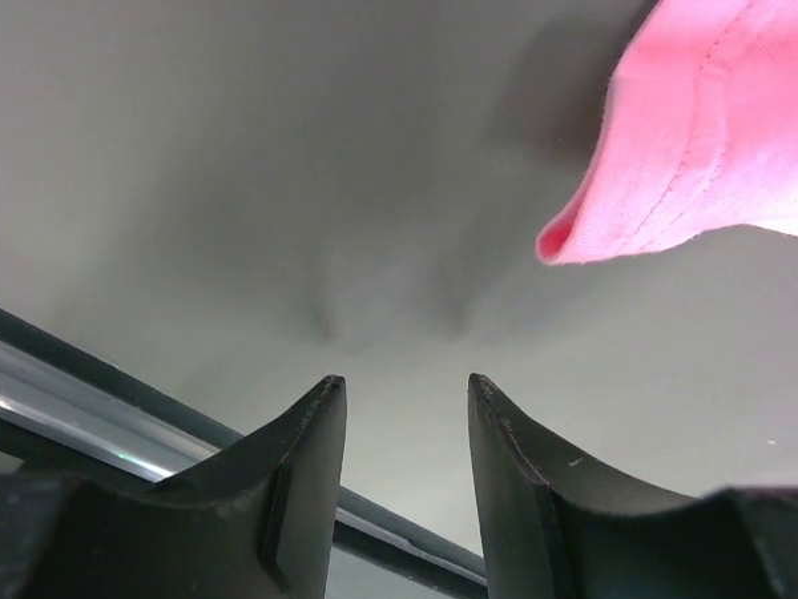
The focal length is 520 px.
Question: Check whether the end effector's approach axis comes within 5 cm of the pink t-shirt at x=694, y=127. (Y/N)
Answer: N

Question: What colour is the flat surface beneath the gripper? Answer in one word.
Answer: Grey

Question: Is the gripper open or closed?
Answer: The gripper is open.

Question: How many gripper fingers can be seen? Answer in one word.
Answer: Two

